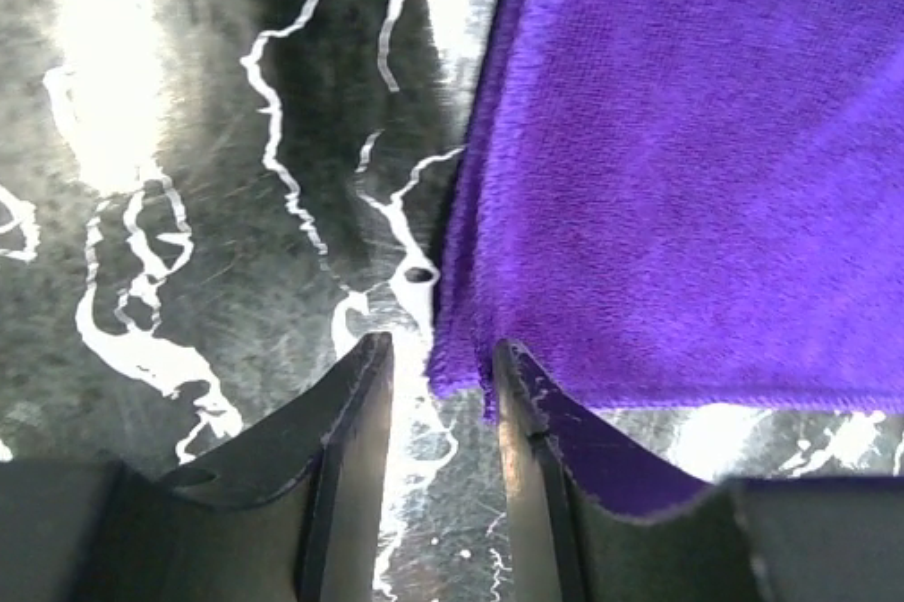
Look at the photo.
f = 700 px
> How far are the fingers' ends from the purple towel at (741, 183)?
Distance is 7.5 centimeters.
